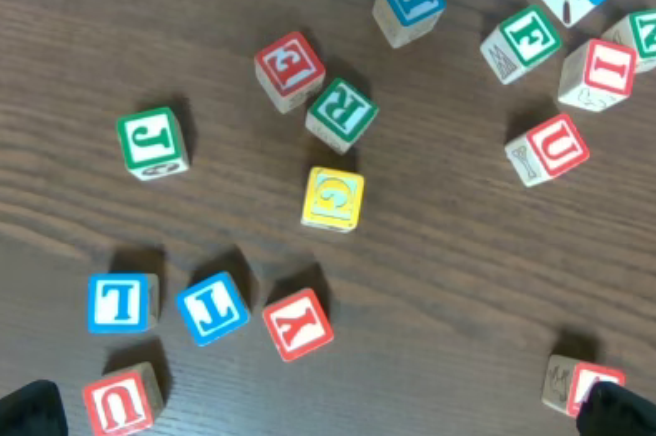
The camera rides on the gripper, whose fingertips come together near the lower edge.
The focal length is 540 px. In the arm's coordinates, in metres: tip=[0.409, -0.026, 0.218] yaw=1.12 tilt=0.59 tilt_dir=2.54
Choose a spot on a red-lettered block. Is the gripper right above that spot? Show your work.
Red-lettered block: pixel (298, 322)
Spot straight below the gripper: (278, 332)
Gap right in the picture: about 0.010 m
Gap up in the picture: about 0.005 m
Picture right, in the arm's axes = (cos(yaw), sin(yaw)) = (cos(1.12), sin(1.12)) = (0.436, 0.900)
Picture up, in the arm's axes = (-sin(yaw), cos(yaw)) = (-0.900, 0.436)
Move = gap right * picture right + gap up * picture up = 0.010 * (0.436, 0.900) + 0.005 * (-0.900, 0.436) = (0.000, 0.011) m
Target = tip + move = (0.409, -0.026) + (0.000, 0.011) = (0.409, -0.015) m
Length of the move = sqrt(0.000^2 + 0.011^2) = 0.011 m
Lined up (within 0.02 m)? 0.011 < 0.02, so yes
